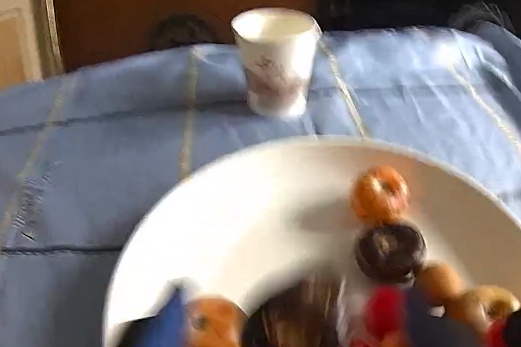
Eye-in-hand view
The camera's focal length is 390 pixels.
> What gripper opening do I need for the white paper cup seen at (275, 61)? [mm] Tell me briefly.
65 mm
> What depth does the camera see the white paper cup seen at (275, 61) at? [mm] Tell me briefly.
Somewhere near 314 mm.
> Which is the more distant of the dark brown fruit seen at (299, 341) and the white bowl seen at (273, 214)? Tell me briefly.
I'd go with the white bowl.
